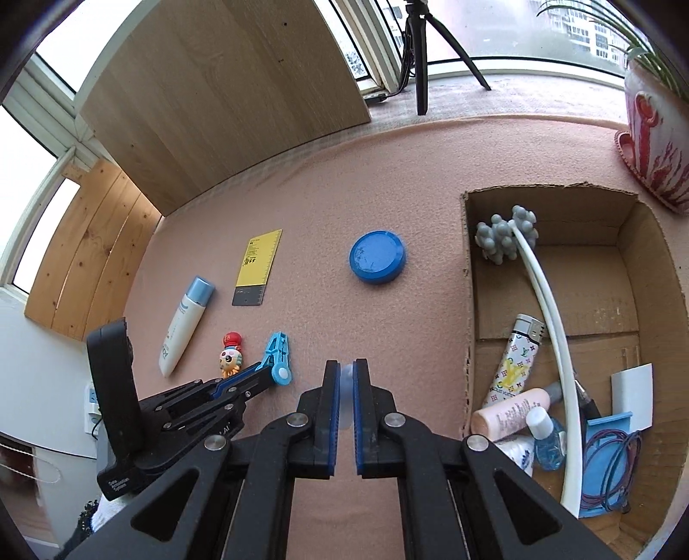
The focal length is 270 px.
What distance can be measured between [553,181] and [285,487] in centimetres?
30.8

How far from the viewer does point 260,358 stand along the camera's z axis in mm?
245

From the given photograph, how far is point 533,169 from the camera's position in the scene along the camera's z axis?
20.1 cm

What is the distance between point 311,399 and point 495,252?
14.9cm

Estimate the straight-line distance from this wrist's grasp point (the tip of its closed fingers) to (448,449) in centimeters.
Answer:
7.0

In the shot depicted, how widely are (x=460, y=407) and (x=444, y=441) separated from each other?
10.8cm

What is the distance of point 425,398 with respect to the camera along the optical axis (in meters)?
0.174

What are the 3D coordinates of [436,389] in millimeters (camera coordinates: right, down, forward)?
(64, 64, 173)

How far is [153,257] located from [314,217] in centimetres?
43.0

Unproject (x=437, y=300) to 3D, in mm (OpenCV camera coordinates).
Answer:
(71, 1, 198)

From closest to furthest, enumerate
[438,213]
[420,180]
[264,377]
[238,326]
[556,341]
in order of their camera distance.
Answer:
[556,341] < [264,377] < [438,213] < [420,180] < [238,326]

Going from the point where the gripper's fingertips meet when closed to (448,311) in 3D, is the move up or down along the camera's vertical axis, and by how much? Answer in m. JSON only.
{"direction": "up", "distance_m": 0.027}

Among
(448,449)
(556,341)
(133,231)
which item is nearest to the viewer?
(448,449)

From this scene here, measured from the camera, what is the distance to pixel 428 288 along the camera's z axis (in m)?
0.205

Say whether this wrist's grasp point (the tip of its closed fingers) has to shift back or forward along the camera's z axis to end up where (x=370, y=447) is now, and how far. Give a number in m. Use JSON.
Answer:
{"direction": "back", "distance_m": 0.059}

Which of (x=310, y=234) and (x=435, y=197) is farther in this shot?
(x=310, y=234)

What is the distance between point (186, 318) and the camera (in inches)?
11.21

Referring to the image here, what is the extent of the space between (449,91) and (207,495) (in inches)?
19.94

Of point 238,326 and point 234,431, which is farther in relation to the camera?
point 238,326

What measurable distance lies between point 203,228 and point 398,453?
0.454 meters

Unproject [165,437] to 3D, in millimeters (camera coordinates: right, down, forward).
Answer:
(-111, 85, 119)

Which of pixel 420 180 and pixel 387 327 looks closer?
pixel 387 327

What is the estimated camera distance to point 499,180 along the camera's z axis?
0.213 meters

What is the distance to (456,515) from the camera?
40mm

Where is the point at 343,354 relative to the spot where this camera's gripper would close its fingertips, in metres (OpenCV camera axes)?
(-0.003, 0.009, 0.083)

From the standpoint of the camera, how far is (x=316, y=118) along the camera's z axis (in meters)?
0.338

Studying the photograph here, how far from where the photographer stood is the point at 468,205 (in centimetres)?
15.3
